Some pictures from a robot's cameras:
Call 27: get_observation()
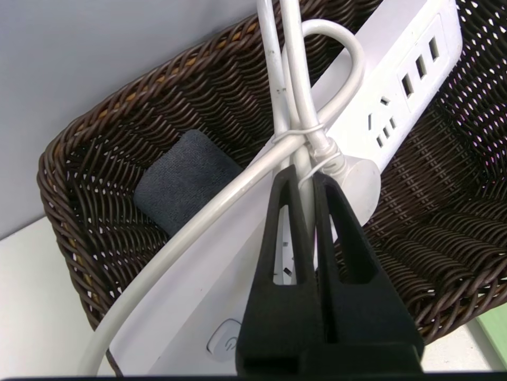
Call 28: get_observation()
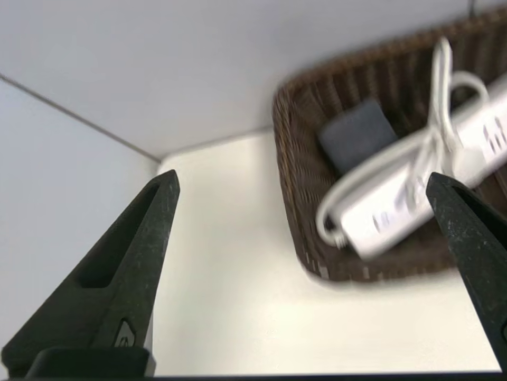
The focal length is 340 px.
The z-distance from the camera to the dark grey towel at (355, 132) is 31.4 cm.
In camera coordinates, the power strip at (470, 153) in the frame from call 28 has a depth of 26.9 cm.
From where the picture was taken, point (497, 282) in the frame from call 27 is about 15.8 cm away.
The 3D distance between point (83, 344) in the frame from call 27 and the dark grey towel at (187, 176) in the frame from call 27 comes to 19.3 cm.
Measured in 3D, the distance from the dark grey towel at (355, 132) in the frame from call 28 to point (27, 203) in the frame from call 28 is 30.9 cm.
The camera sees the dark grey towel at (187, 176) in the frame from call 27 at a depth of 22.4 cm.
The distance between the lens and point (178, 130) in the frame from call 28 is 43.6 cm.
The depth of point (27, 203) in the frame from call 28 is 32.4 cm.
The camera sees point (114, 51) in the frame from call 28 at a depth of 30.4 cm.
